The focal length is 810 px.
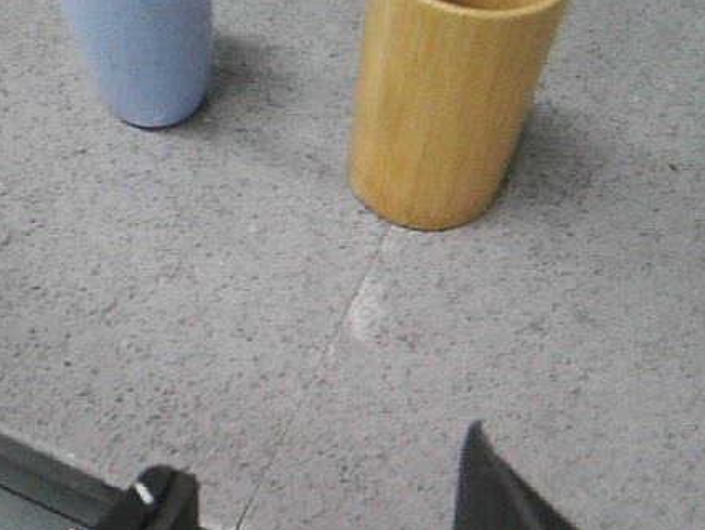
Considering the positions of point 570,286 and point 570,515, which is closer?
point 570,515

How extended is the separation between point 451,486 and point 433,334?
73mm

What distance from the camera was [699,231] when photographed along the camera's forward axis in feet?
1.40

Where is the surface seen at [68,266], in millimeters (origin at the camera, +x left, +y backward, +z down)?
(137, -385, 1)

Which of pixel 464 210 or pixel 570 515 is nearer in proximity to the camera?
pixel 570 515

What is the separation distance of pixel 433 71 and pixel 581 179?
146 mm

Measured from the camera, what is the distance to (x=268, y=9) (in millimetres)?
505

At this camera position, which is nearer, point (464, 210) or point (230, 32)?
point (464, 210)

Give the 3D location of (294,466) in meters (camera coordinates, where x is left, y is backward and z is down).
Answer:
(0.024, -0.335, 0.084)

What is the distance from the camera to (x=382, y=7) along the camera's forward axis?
0.32 m

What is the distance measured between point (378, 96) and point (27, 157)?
19.5 centimetres

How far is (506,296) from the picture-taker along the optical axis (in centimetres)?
39.4

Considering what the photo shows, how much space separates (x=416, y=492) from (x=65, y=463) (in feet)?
0.48

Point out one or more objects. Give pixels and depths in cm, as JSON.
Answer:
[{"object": "stone", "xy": [327, 357], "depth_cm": 36.7}, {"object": "holder", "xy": [458, 68], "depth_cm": 32.7}]

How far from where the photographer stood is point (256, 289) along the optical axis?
15.19 inches

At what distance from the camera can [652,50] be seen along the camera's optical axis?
50.7cm

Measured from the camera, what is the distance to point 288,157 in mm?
436

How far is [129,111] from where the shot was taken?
16.86 inches
